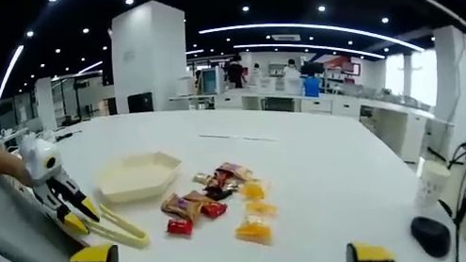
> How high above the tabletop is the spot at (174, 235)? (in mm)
Its height is 0 millimetres.
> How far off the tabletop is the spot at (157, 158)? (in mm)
Its height is 20 millimetres.
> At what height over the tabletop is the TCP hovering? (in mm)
The tips are 105 millimetres up.
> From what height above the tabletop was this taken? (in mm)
The camera is at 206 millimetres.
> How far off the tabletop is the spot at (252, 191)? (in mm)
It's 16 millimetres up.
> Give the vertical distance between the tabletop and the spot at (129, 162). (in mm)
It's 19 millimetres up.
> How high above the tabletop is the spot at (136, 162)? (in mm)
It's 15 millimetres up.
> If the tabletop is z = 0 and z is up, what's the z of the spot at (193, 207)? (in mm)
It's 20 millimetres up.
